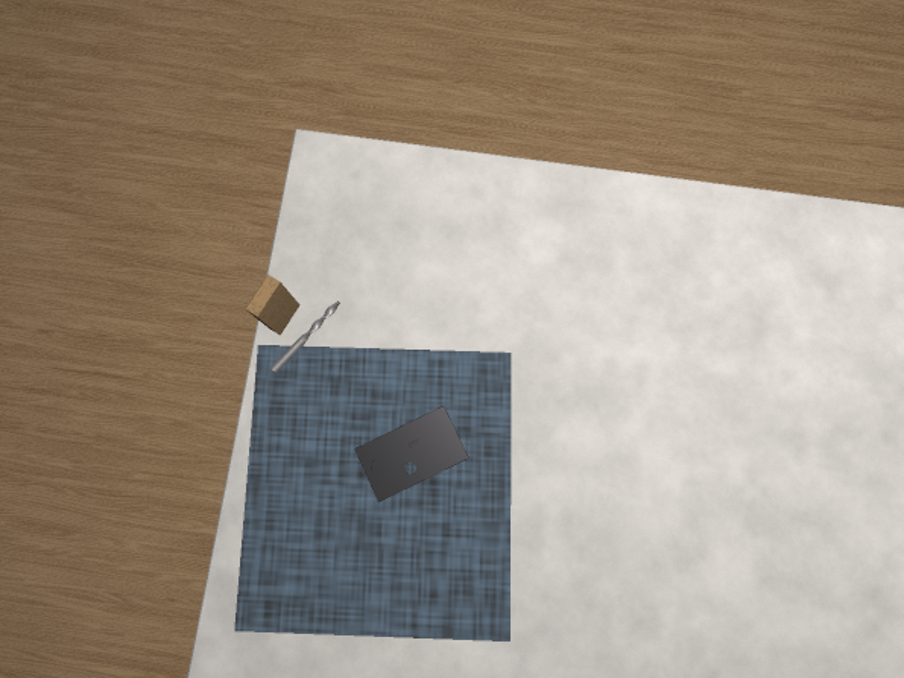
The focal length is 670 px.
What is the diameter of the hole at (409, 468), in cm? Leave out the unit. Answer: 1.2
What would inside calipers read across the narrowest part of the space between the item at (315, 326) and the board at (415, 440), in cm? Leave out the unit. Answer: 11.3
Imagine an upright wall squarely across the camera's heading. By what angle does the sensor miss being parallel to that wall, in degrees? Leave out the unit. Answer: 80
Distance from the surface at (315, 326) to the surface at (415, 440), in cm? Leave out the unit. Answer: 15.7
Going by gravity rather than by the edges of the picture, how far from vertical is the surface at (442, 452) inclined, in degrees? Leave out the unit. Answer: 90
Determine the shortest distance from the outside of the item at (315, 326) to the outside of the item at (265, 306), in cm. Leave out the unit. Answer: 1.8
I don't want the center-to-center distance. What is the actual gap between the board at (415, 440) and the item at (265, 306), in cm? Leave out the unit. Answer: 14.2
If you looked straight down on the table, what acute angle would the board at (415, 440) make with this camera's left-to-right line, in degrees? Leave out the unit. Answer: 26
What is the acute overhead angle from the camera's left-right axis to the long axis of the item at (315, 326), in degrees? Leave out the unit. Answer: 48
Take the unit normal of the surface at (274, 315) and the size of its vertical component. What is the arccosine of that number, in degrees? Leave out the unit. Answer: 90
